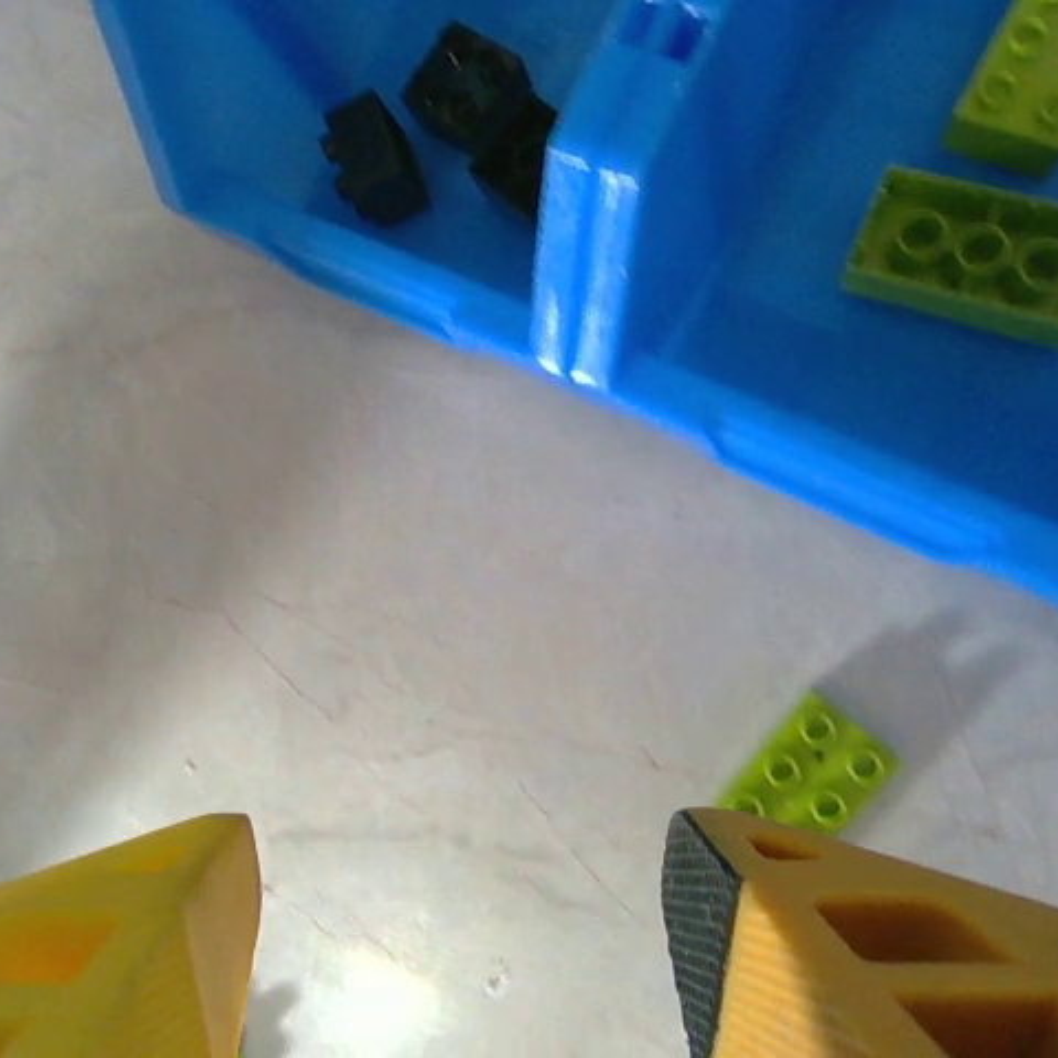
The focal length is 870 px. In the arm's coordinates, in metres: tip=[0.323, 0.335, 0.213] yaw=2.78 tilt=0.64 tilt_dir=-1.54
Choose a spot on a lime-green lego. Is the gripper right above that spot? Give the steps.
Lime-green lego: pixel (1019, 265)
Going straight down, the gripper lands at: (628, 713)
Error right in the image ≈ 0.114 m
Error up in the image ≈ 0.125 m
Image right, in the arm's axes = (cos(yaw), sin(yaw)) = (cos(2.78), sin(2.78)) = (-0.935, 0.354)
Image up, in the arm's axes = (-sin(yaw), cos(yaw)) = (-0.354, -0.935)
Move = error right * image right + error up * image up = 0.114 * (-0.935, 0.354) + 0.125 * (-0.354, -0.935) = (-0.151, -0.077) m
New position = tip + move = (0.323, 0.335) + (-0.151, -0.077) = (0.172, 0.258) m
Distance to move = sqrt((-0.151)^2 + (-0.077)^2) = 0.169 m
Lined up (within 0.02 m)? 0.169 >= 0.02, so no
